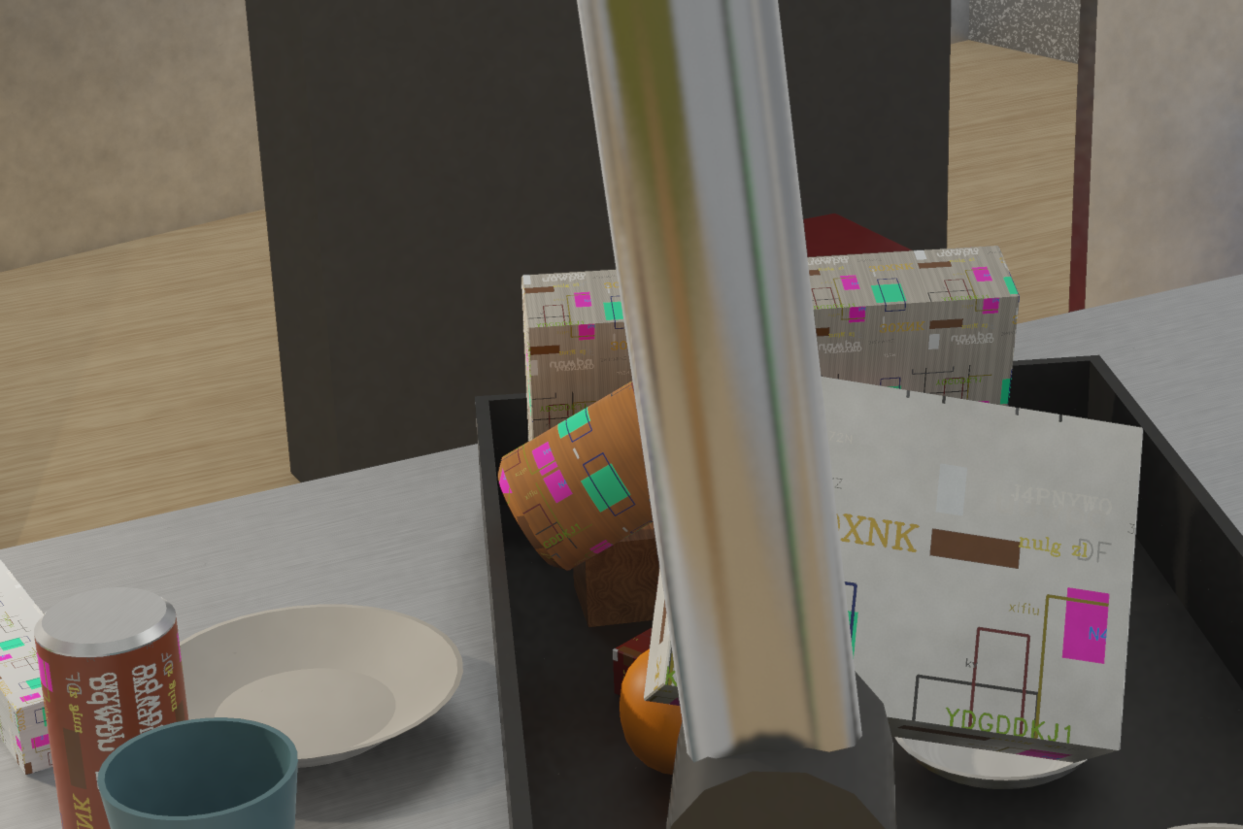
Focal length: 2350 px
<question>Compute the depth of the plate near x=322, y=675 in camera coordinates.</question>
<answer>approx. 129 centimeters</answer>
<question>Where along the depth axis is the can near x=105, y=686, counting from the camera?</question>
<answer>approx. 109 centimeters</answer>
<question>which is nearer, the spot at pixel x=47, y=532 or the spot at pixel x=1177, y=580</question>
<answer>the spot at pixel x=1177, y=580</answer>
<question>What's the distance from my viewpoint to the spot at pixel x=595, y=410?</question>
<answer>approx. 127 centimeters</answer>
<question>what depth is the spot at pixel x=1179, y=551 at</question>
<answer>approx. 134 centimeters</answer>
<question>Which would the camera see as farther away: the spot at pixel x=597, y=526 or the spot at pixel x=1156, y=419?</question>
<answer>the spot at pixel x=1156, y=419</answer>
